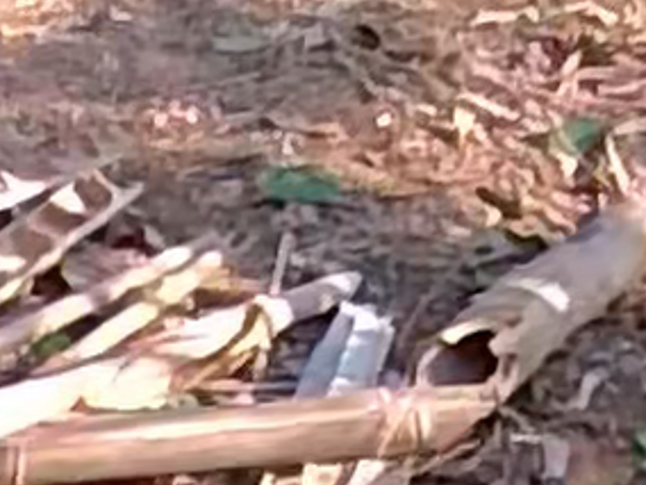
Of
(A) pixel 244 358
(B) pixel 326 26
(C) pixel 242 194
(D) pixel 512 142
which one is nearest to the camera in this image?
(A) pixel 244 358

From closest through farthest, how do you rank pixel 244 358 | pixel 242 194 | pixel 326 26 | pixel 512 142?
pixel 244 358 < pixel 242 194 < pixel 512 142 < pixel 326 26

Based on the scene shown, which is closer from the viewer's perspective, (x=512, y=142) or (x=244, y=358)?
(x=244, y=358)

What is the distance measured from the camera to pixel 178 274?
1435 millimetres

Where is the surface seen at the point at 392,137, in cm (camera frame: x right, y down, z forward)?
(8.3, -12.6, 197.2)

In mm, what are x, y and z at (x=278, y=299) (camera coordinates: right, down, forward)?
(-40, 51, 1465)

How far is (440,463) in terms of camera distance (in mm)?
1266

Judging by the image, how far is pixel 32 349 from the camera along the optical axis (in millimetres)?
1352

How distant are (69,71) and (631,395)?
3.042 ft

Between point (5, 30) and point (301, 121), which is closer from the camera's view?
point (301, 121)

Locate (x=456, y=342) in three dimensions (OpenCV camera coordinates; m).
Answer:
(0.106, 0.081, 1.324)

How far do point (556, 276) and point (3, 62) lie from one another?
89.3cm

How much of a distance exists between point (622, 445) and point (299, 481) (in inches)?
11.19

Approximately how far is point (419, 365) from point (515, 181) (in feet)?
2.183

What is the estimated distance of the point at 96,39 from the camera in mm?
2119

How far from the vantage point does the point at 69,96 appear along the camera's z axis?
6.605 feet

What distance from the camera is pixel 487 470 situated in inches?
50.32

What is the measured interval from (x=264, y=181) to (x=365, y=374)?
0.498 m

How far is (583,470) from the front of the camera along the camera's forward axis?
4.212 ft

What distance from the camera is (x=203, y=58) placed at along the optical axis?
2.107 m

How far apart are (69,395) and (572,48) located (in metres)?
1.261

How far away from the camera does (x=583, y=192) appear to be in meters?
1.906
